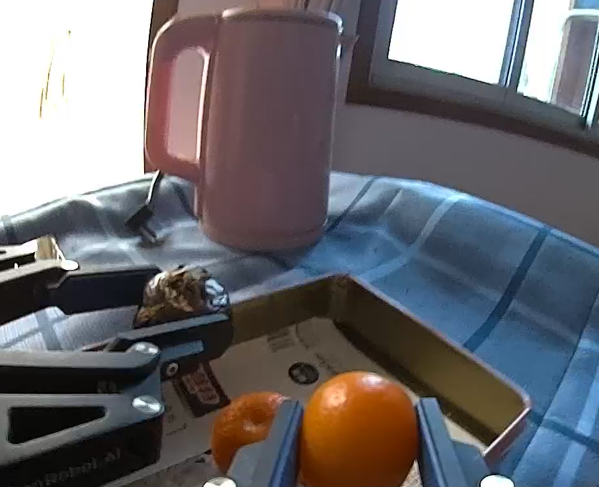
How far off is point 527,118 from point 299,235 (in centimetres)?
129.8

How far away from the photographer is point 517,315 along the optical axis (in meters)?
0.30

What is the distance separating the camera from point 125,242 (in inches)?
14.94

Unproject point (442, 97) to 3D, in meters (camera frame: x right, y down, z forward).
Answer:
(0.439, -0.483, 1.185)

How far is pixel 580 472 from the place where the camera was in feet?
0.52

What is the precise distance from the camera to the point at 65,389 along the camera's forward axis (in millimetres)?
93

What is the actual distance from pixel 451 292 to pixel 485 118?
3.726 feet

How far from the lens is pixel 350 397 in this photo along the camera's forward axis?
10.1cm

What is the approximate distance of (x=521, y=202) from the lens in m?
1.44

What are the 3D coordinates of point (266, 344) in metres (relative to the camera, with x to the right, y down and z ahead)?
(-0.021, 0.063, 0.248)

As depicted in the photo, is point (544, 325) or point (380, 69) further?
point (380, 69)

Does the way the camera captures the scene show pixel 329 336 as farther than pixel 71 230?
No

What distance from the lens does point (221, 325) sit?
6.00 inches

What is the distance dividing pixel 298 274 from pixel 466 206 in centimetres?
19.9

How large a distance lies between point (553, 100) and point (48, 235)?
1.77 meters

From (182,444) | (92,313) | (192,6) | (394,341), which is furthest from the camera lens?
(192,6)

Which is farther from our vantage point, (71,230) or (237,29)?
(71,230)

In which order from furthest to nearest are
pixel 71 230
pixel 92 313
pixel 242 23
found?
pixel 71 230, pixel 242 23, pixel 92 313

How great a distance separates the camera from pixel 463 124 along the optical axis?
4.033ft

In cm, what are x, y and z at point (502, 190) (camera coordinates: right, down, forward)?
(75.3, -22.1, 138.8)

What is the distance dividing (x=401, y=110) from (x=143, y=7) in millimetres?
817

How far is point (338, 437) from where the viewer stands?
9.4 cm

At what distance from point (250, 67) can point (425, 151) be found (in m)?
1.02
